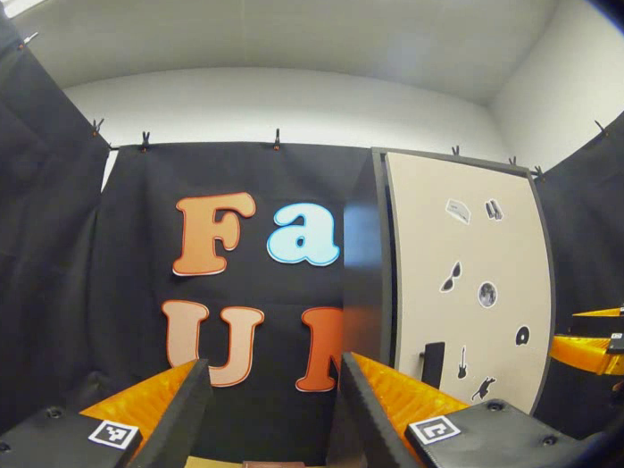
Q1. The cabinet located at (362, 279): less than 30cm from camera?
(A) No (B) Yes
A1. A

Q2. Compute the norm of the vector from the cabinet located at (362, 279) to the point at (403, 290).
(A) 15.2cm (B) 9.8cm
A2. A

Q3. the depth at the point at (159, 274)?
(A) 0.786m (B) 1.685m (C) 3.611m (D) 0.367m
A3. A

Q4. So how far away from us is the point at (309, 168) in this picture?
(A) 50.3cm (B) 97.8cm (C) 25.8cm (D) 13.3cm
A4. B

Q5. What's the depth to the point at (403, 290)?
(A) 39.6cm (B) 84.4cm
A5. A

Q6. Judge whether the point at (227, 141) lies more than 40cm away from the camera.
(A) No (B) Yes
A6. B

